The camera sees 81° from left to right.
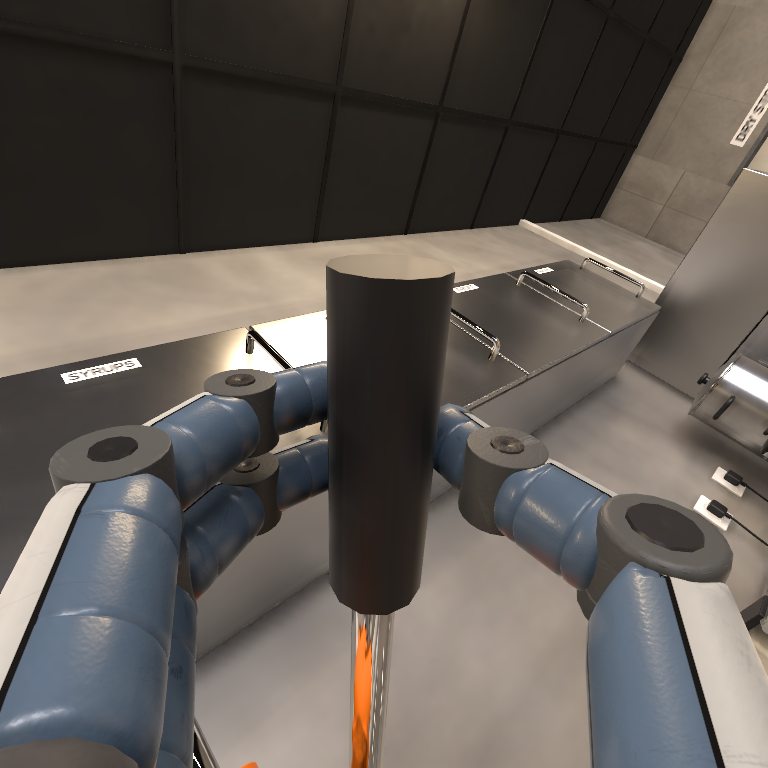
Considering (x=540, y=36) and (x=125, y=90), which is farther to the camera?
(x=540, y=36)

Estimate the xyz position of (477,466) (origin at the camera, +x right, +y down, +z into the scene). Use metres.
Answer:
(0.021, 0.018, 0.099)

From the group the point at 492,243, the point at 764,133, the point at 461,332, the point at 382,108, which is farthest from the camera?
the point at 764,133

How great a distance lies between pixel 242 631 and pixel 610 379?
1.495 metres

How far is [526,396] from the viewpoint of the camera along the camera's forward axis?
3.383 ft

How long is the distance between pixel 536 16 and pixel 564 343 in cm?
197.2

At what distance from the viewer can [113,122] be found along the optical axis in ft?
4.240

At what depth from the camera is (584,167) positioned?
131.57 inches

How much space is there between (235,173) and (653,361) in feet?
5.652

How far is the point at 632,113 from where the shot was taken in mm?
3366

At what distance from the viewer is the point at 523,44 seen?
2.202 m

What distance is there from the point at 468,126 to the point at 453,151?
0.135 metres

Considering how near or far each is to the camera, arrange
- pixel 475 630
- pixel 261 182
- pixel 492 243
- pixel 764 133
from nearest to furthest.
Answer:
pixel 475 630 < pixel 261 182 < pixel 492 243 < pixel 764 133

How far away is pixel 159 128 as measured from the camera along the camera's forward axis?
4.519 feet

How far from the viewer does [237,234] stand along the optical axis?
1760 millimetres

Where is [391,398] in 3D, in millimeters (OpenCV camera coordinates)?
(2, 3, 96)

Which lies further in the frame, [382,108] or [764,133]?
[764,133]

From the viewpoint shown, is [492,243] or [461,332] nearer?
[461,332]

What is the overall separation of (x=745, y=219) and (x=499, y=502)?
1.848 meters

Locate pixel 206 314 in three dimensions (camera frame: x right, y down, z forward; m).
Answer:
(-0.544, -0.213, 1.381)

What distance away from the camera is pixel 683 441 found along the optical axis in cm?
145.7

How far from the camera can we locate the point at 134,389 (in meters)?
0.652

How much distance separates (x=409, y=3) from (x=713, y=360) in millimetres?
1725
